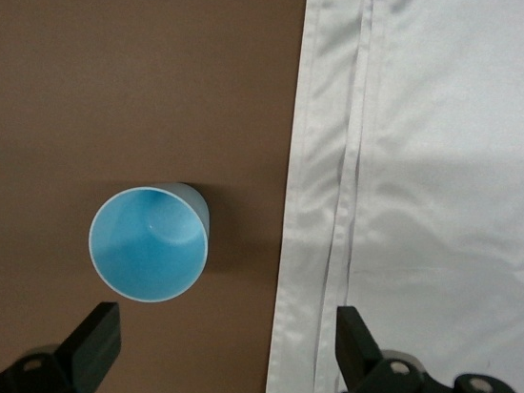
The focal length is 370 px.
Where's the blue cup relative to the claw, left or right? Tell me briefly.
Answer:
The blue cup? left.
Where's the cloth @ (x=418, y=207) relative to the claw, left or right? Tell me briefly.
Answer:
The cloth? right.
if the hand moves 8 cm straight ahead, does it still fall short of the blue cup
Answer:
yes
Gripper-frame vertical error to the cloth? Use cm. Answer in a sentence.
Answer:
You need 2.9 cm up.
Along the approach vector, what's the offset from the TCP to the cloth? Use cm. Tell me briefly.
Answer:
14.7 cm along the approach axis.
